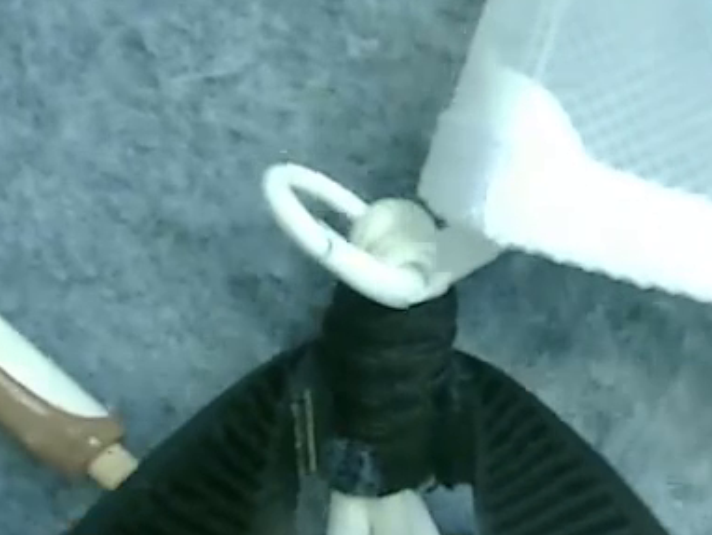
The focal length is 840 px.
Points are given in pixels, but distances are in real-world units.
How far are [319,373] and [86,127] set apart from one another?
4.8 centimetres

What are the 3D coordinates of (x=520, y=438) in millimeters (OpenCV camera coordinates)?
(21, 21, 106)

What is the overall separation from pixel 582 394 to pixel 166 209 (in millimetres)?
67

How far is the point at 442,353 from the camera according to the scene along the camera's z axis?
11.4 centimetres

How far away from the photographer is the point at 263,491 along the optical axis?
10.0cm

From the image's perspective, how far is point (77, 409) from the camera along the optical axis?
0.128 metres

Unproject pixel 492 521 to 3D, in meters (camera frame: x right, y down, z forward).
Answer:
(0.015, 0.028, 0.093)

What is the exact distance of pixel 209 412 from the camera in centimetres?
11.1

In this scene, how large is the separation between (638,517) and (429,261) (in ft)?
0.130

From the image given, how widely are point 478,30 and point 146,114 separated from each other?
4.8 cm

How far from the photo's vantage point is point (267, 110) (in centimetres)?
11.9

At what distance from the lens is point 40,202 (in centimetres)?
12.6

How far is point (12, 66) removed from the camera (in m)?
0.122

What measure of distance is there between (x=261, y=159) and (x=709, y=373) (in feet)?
0.243

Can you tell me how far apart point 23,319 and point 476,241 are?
69mm

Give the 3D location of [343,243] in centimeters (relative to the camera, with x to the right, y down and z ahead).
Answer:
(-0.1, -0.3, 10.5)

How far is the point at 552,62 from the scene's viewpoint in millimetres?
114

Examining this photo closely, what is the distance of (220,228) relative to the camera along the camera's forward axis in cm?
12.3
